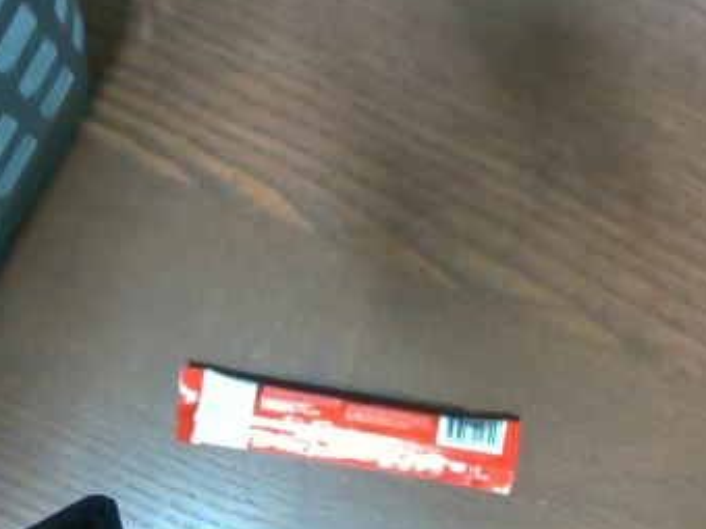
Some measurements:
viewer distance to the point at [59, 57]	11 inches
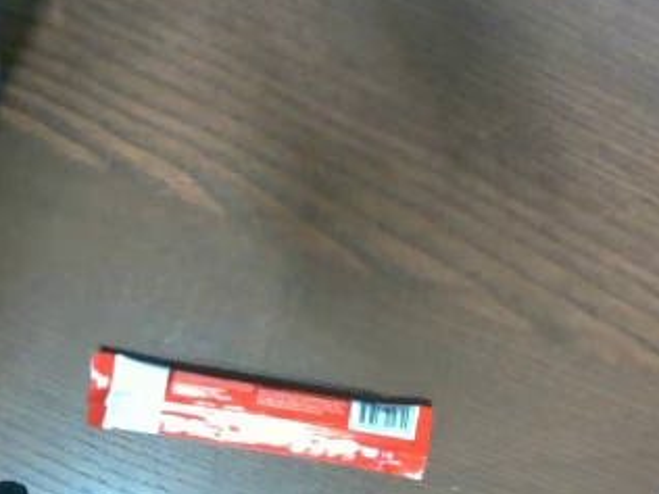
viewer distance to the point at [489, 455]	13 inches
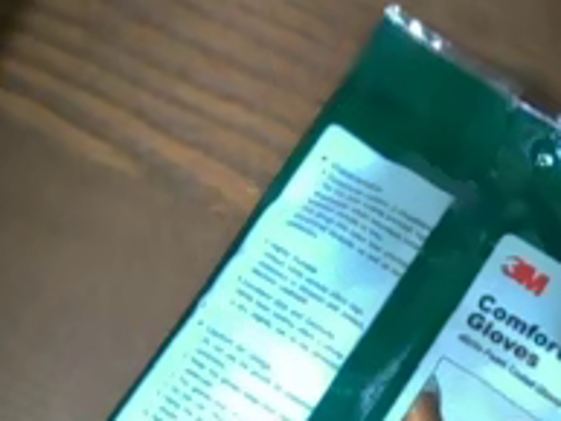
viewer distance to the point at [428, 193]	13 inches
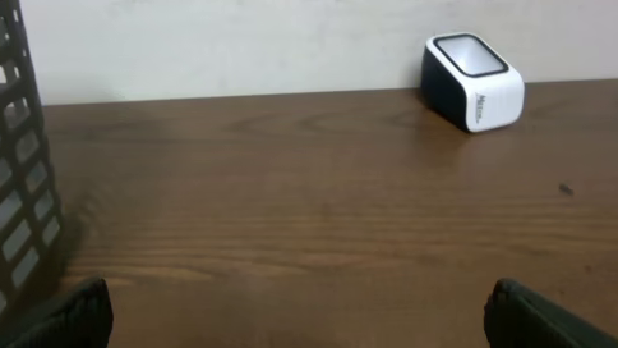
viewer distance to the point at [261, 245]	14 inches
